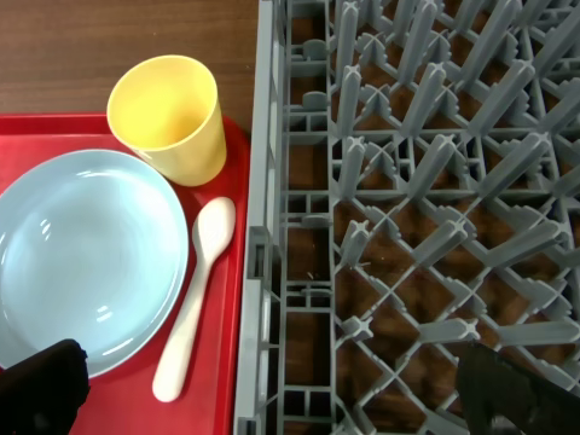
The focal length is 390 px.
Range to the plate at (75, 259)?
Answer:
315 mm
Does point (212, 81) fall at a range of less than 600 mm from the camera?
Answer:
yes
Tell me the distance from the viewpoint to the rack wall at (264, 243).
Answer:
225 mm
Estimate the distance between the camera and point (317, 47).
Answer:
339 mm
Which of these is closer to the viewer: point (282, 208) or point (266, 103)?
Answer:
point (266, 103)
How far does point (11, 239) lie from the point of view of this shot?
Answer:
315 mm
Is point (140, 366) at less than 200 mm from the camera?
Answer:
no
